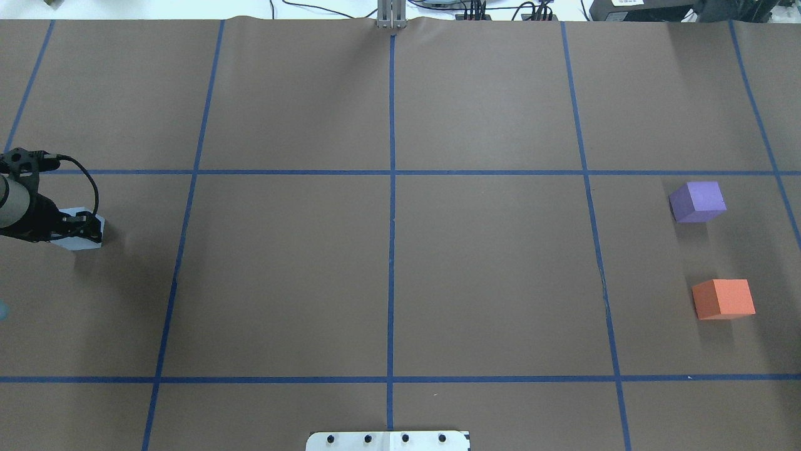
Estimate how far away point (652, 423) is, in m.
0.74
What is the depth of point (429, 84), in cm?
98.2
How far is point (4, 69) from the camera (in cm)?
97.7
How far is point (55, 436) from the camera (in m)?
0.71
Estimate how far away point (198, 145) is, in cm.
92.1
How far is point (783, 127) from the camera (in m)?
0.94
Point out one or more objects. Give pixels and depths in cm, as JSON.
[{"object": "purple foam block", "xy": [693, 202], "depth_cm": 82.7}, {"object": "black device on bench", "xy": [675, 10], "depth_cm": 113.3}, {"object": "orange foam block", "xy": [715, 299], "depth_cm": 76.0}]
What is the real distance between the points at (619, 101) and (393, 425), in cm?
83.1
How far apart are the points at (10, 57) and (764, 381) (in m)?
1.67
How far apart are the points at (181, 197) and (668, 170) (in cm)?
100.4
